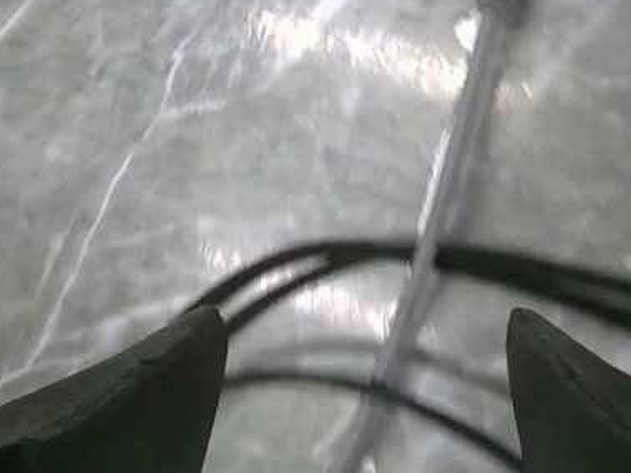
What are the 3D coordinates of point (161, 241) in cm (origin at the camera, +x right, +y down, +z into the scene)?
(-6.0, 0.2, 26.7)

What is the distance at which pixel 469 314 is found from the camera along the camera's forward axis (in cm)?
22.3

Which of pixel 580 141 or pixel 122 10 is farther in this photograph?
pixel 122 10

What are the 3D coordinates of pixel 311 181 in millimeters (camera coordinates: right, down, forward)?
(-1, -20, 239)

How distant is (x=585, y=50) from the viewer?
198mm

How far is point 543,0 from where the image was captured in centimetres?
20.1

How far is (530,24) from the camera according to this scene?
0.667ft

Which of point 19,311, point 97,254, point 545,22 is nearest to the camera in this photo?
point 545,22

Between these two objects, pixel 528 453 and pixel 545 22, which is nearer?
pixel 528 453

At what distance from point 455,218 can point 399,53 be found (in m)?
0.059

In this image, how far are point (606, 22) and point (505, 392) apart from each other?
0.127 meters

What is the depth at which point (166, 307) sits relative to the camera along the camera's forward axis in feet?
0.889

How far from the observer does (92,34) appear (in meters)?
0.267

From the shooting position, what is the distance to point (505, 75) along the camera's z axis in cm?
20.8

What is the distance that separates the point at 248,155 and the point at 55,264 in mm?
104

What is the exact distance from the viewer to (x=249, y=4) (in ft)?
0.785

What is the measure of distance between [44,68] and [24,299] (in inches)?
3.92

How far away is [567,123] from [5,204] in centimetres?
23.4

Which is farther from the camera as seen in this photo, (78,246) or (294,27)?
(78,246)

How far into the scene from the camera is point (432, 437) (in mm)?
235

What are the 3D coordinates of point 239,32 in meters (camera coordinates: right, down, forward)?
(-0.027, -0.074, 0.242)

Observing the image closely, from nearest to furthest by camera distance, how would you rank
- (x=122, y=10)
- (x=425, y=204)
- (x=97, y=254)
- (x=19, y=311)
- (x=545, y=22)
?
(x=545, y=22), (x=425, y=204), (x=122, y=10), (x=97, y=254), (x=19, y=311)

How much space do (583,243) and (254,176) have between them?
0.120m
